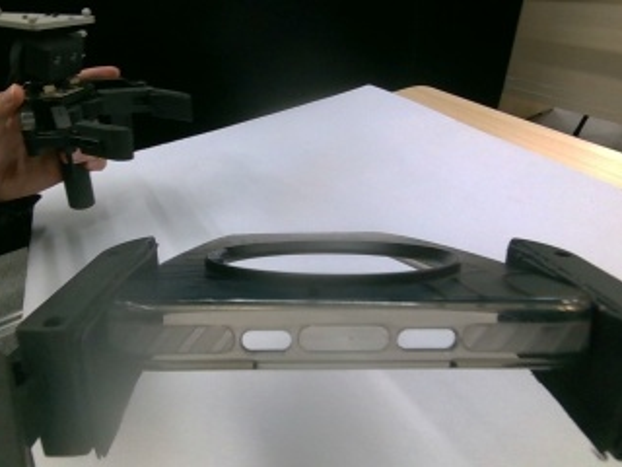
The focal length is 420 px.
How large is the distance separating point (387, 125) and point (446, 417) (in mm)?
393

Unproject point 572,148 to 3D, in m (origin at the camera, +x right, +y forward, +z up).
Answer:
(0.296, 0.490, 0.096)

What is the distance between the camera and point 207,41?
1013 millimetres

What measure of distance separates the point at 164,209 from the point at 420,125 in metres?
0.33

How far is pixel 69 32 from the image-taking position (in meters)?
0.32

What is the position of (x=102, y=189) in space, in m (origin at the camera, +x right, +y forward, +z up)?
(-0.243, 0.479, 0.051)

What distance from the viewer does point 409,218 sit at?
0.38m

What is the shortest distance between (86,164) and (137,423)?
23.1 centimetres

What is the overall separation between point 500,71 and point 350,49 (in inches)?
18.29

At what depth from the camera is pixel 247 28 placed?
3.497 feet

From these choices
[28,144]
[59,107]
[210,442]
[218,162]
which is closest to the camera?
[210,442]

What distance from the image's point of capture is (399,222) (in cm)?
37.6

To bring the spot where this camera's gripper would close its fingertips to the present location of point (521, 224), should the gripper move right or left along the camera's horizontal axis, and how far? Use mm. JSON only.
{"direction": "right", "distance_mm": 171}

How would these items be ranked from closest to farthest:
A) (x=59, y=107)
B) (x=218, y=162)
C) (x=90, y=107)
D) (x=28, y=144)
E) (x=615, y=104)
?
(x=28, y=144) → (x=59, y=107) → (x=90, y=107) → (x=218, y=162) → (x=615, y=104)

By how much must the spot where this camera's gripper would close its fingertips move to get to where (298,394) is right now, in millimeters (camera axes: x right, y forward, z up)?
(-11, 137, -89)

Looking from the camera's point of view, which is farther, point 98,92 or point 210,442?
point 98,92

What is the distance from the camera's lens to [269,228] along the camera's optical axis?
388mm

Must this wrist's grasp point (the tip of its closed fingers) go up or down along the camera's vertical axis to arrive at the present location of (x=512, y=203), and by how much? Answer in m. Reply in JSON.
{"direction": "up", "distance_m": 0.033}

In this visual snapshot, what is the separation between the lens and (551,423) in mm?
223

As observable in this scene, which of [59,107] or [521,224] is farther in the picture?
[521,224]

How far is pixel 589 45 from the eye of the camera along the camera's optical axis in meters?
1.38

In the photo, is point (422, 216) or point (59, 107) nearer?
point (59, 107)

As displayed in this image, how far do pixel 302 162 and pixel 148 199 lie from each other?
6.93 inches

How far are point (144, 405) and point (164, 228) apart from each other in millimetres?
192

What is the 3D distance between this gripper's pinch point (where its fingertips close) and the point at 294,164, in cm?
38.1

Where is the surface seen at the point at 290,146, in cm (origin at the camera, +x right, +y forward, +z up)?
(-2.6, 52.2, 10.7)

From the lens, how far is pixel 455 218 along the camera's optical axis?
0.37 meters
